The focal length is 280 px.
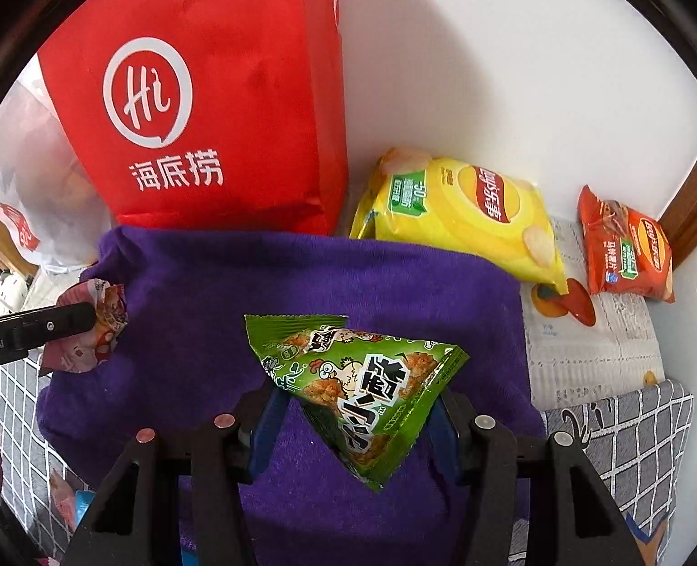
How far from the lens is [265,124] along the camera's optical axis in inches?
5.09

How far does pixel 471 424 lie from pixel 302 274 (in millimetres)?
152

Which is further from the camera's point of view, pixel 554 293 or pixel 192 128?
pixel 554 293

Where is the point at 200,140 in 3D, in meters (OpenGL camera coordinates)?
(-0.091, 0.089, -0.139)

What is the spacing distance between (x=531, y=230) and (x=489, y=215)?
1.67 inches

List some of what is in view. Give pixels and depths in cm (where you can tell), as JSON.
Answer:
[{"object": "tall red paper bag", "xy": [214, 102], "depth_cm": 11.8}, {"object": "yellow chip bag", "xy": [467, 215], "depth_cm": 19.2}, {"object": "orange chip bag", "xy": [626, 246]}]

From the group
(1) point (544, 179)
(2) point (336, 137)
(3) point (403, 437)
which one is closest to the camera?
(3) point (403, 437)

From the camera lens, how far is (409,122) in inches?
8.64

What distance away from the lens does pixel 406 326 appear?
6.93 inches

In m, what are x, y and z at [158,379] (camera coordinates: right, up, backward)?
(-0.138, -0.067, -0.159)

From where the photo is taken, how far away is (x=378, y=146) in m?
0.244

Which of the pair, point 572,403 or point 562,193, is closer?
point 572,403

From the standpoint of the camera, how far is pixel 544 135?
0.194 m

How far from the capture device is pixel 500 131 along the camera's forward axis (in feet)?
0.676

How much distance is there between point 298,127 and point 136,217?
0.187m

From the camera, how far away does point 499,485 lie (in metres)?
0.046

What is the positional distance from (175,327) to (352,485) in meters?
0.166

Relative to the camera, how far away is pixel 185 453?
60 mm
